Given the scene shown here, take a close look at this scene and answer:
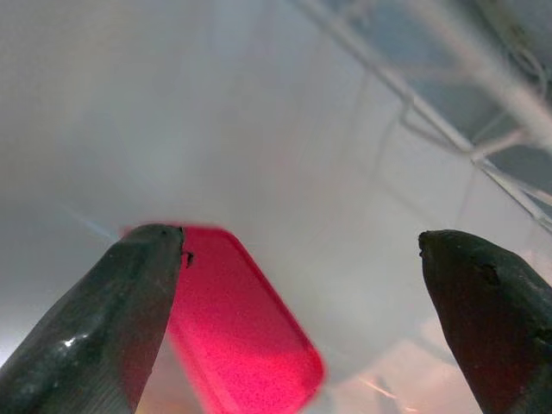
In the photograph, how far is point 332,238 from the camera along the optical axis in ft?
0.733

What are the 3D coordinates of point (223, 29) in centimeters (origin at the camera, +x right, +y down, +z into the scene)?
(-2.7, -8.9, 17.6)

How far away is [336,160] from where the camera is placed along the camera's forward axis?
0.206m

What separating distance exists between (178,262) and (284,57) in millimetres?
134

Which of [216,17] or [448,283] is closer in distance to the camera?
[448,283]

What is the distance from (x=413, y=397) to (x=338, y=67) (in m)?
0.250

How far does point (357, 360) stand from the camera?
259 millimetres

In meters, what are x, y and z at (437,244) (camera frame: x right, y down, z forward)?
(0.042, 0.011, 0.090)

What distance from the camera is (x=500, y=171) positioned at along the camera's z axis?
0.715 ft

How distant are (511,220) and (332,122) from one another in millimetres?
136

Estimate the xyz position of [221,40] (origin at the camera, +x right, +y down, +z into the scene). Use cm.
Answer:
(-2.8, -8.4, 17.7)

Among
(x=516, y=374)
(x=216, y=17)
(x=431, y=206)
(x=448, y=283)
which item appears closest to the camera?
(x=516, y=374)

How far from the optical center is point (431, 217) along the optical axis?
22.0 cm

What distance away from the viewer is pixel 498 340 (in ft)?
0.217

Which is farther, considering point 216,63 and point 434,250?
point 216,63

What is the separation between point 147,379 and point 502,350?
71 mm

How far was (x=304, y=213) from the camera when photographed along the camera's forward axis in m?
0.216

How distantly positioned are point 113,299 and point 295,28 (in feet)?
0.549

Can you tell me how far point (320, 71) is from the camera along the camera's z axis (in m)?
0.189

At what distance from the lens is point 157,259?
76 mm

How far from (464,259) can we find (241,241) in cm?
15.2

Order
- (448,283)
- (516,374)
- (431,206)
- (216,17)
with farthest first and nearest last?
(431,206), (216,17), (448,283), (516,374)

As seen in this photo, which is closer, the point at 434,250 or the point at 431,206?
the point at 434,250
